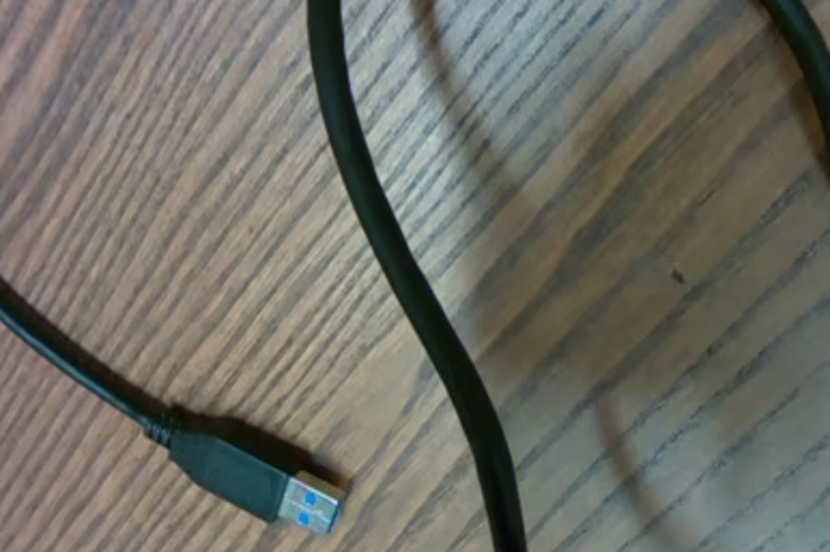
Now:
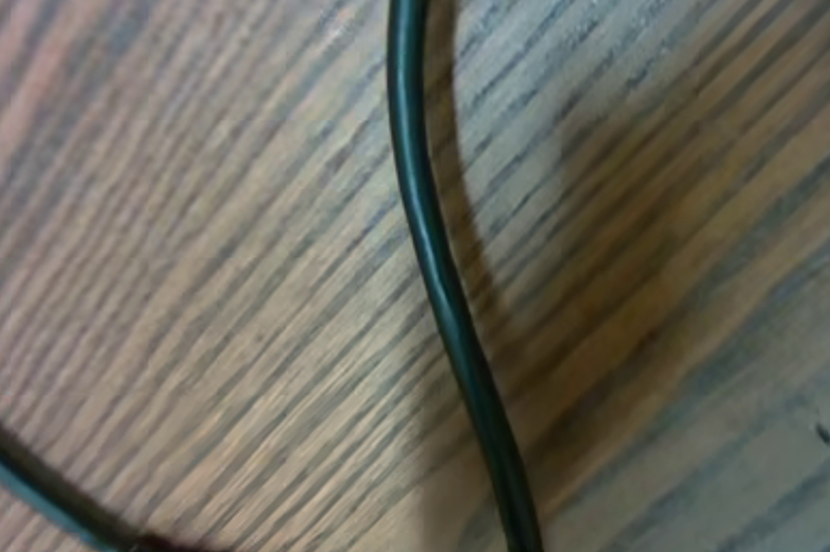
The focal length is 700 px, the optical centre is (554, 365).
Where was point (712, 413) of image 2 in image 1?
[596, 266]
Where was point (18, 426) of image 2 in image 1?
[58, 317]
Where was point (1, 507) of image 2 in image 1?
[46, 388]
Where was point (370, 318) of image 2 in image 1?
[337, 209]
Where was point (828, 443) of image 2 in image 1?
[682, 284]
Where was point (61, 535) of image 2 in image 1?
[97, 408]
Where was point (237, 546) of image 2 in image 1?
[241, 405]
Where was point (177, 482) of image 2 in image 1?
[190, 354]
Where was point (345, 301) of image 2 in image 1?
[316, 196]
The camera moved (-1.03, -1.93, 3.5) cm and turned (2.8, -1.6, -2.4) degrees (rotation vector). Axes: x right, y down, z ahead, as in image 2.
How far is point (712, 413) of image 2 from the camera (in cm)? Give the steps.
Same point in image 1: (596, 266)
Lens distortion: small
With the camera's turn undone = (596, 266) rotated by (-2.8, 1.6, 2.4) degrees = (619, 303)
Shift in y = 303 − 413 = -110 px
Pixels from centre = 303 − 365 = -62 px
Depth = (focal length × move down − pixels from centre × move ahead) ÷ shift = (700 × (-1.93) − (-62) × 3.5) ÷ (-110) = (-1351 − (-217)) ÷ (-110) = -1134 ÷ (-110) = 10.3 cm
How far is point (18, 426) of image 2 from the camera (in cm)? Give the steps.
Same point in image 1: (58, 317)
Lens distortion: small
With the camera's turn undone = (58, 317) rotated by (-2.8, 1.6, 2.4) degrees = (90, 332)
Shift in y = 332 − 426 = -94 px
Pixels from centre = 332 − 365 = -33 px
Depth = (focal length × move down − pixels from centre × move ahead) ÷ shift = (700 × (-1.93) − (-33) × 3.5) ÷ (-94) = (-1351 − (-115.5)) ÷ (-94) = -1235.5 ÷ (-94) = 13.1 cm
